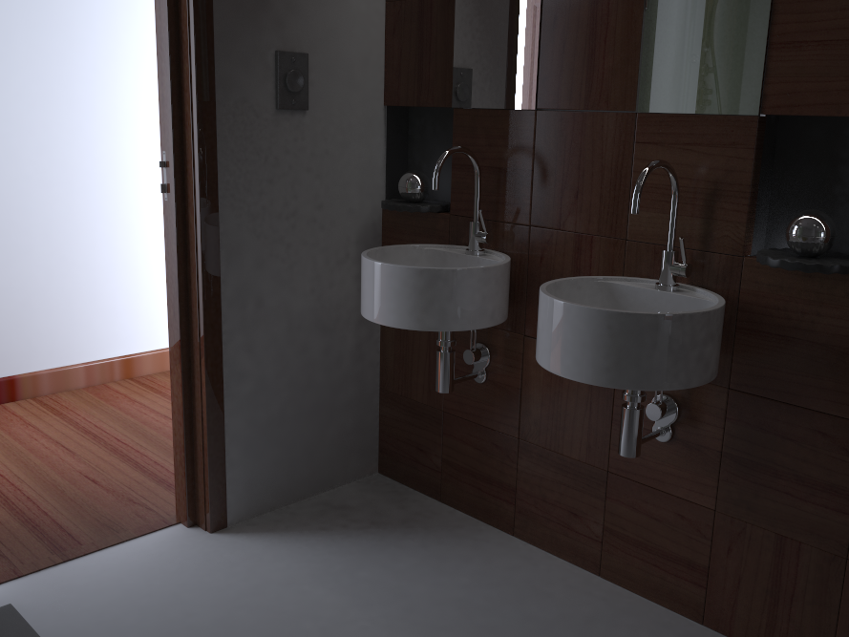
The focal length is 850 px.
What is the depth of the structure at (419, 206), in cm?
269.3
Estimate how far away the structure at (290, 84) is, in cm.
245.9
